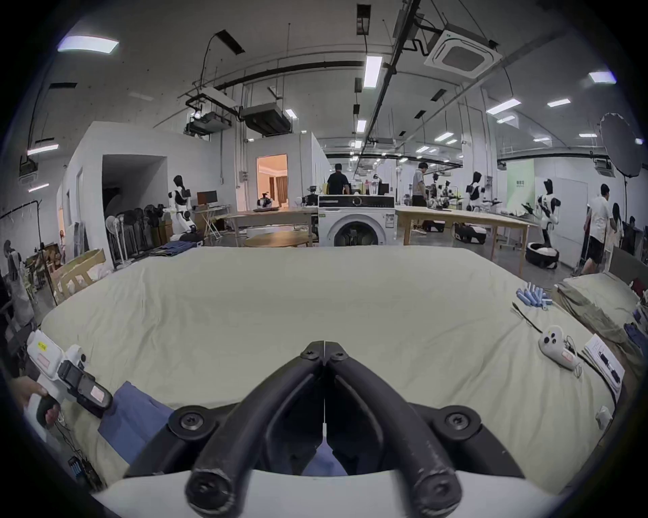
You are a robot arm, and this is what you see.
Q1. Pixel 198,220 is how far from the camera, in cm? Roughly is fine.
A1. 411 centimeters

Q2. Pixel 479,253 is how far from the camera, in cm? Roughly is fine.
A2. 274 centimeters

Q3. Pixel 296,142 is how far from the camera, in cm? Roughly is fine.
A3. 554 centimeters

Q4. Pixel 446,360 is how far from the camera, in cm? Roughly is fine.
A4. 26 centimeters

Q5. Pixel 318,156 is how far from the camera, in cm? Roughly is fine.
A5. 666 centimeters

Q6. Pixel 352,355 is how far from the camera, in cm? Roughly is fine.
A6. 30 centimeters

